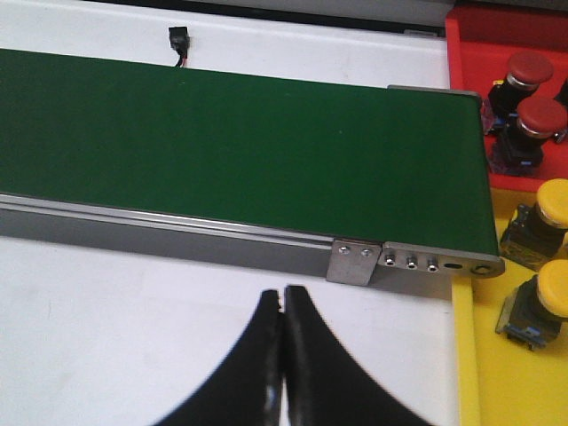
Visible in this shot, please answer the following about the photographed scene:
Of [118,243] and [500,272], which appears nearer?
[500,272]

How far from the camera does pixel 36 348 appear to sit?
0.327 metres

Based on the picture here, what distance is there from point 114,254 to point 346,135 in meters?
0.215

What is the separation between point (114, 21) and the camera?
53.3 cm

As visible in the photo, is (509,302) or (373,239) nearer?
(373,239)

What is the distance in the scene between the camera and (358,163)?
33.2 cm

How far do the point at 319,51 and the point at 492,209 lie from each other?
0.929ft

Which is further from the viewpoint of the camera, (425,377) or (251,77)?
(251,77)

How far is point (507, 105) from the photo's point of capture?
404mm

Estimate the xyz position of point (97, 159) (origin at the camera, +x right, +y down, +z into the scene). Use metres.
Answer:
(-0.139, -0.033, 0.333)

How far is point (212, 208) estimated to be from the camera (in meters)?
0.310

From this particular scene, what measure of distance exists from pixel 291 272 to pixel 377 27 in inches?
13.24

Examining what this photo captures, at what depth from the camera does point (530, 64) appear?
37.9 centimetres

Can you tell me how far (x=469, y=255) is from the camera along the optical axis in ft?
0.945

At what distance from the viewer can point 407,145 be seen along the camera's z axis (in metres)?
0.341

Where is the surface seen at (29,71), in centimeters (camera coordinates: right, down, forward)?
(-22.0, -11.5, 38.7)

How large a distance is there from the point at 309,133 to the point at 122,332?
0.210m

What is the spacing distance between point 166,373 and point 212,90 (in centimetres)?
22.6

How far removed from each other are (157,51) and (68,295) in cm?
29.4

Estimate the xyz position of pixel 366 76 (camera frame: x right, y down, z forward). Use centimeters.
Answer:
(9.3, -13.9, 48.4)

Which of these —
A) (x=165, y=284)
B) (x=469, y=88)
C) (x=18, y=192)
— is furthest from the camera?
(x=469, y=88)

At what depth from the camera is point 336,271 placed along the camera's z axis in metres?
0.333

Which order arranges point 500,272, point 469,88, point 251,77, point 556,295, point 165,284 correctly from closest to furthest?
point 556,295 < point 500,272 < point 165,284 < point 251,77 < point 469,88
